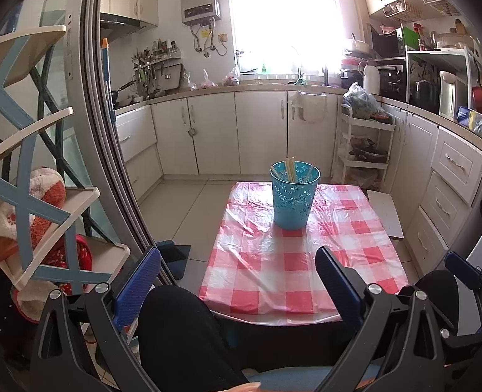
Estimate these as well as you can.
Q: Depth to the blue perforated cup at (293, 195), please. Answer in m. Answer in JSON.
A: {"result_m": 0.45}
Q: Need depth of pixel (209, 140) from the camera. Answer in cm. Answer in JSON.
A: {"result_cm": 146}
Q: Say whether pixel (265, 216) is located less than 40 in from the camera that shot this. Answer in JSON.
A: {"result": true}
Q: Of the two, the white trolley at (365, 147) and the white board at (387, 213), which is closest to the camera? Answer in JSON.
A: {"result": "white board"}
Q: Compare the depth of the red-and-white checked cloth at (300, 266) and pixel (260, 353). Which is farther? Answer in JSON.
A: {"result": "pixel (260, 353)"}
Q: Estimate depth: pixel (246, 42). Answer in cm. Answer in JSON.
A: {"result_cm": 143}
